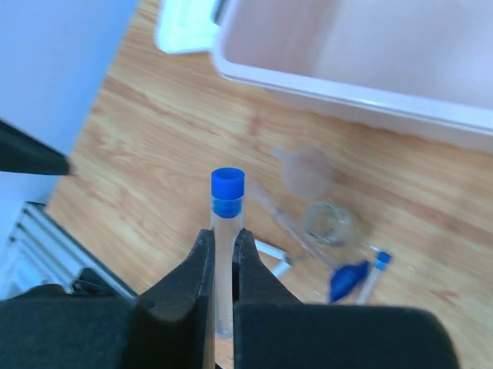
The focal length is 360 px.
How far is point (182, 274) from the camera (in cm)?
9.5
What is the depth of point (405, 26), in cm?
38.7
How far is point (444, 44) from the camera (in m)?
0.36
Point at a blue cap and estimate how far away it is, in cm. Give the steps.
Location: (225, 177)
Endpoints: (228, 167), (228, 218)
Apparent size = 218 - 167 = 51 px
Real size ≈ 1.9 cm
Distance = focal length · real size / apparent size = 360 · 1.9 / 51 = 13.4 cm
